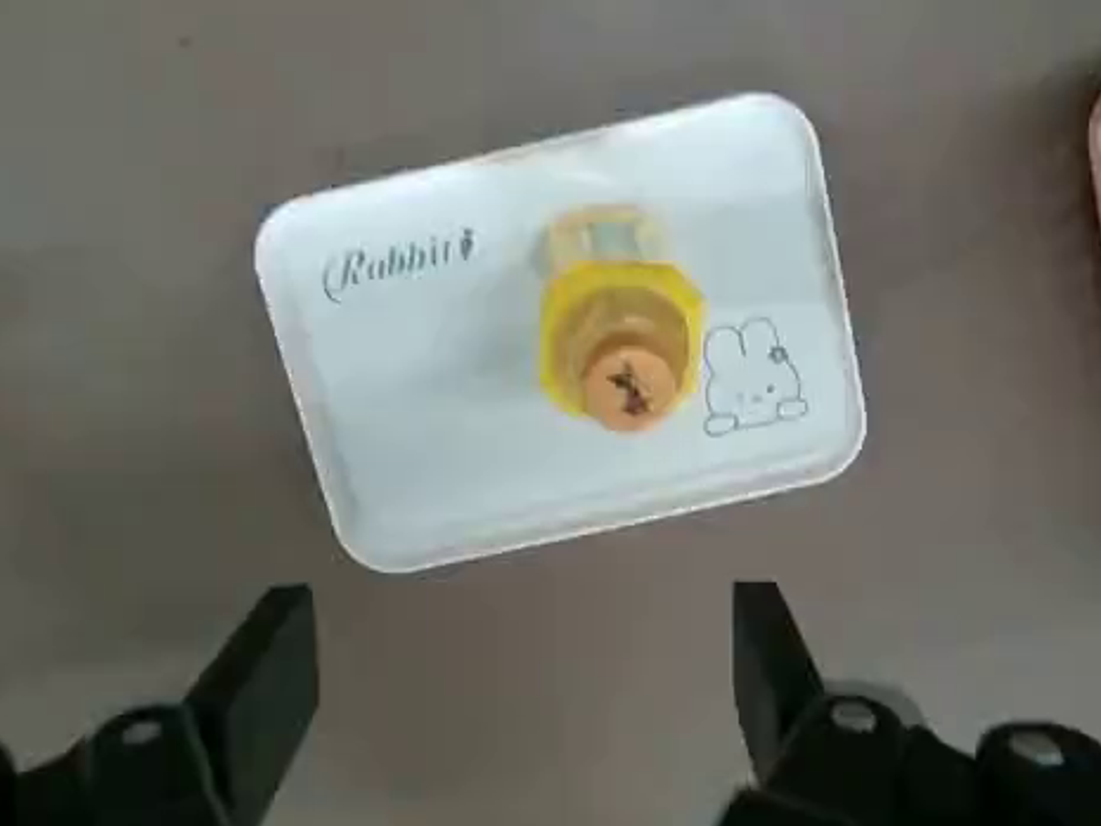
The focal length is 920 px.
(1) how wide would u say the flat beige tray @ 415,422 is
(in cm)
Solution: 30.9 cm
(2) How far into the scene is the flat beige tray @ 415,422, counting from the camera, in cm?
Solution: 51.5 cm
